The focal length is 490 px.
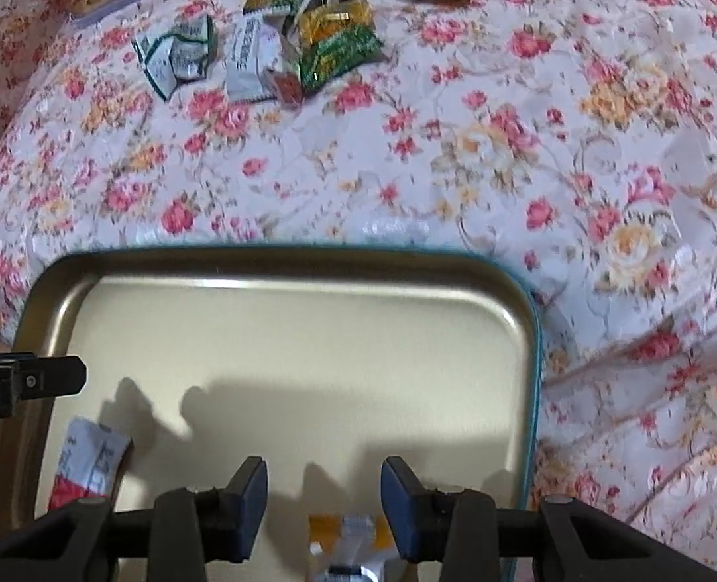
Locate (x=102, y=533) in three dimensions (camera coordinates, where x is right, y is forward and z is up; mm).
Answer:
(-44, 69, -41)

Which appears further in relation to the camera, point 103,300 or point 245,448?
point 103,300

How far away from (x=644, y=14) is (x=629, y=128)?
0.109 meters

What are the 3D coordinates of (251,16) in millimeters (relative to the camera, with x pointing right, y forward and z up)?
(-71, 306, 197)

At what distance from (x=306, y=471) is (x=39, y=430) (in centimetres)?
19.9

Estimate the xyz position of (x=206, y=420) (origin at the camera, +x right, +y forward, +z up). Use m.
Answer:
(-0.082, 0.251, -0.069)

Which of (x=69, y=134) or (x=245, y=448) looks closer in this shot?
(x=245, y=448)

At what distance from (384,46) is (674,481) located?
0.321 m

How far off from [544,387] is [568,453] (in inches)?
2.01

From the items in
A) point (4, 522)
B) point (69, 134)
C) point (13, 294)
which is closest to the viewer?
point (4, 522)

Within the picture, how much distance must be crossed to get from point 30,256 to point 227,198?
0.178 m

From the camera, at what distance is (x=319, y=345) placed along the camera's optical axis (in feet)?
0.821

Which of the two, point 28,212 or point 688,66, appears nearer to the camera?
point 688,66

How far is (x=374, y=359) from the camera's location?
24.0 centimetres

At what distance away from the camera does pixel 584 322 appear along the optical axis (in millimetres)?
213

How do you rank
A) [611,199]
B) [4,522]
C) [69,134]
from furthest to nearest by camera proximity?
1. [69,134]
2. [4,522]
3. [611,199]

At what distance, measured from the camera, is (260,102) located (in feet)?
0.998

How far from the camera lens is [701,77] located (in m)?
0.225

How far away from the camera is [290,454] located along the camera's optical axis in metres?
0.233

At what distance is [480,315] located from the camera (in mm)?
234

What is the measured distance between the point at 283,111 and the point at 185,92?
3.58 inches

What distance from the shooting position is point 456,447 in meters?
0.214

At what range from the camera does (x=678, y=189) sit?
0.683ft
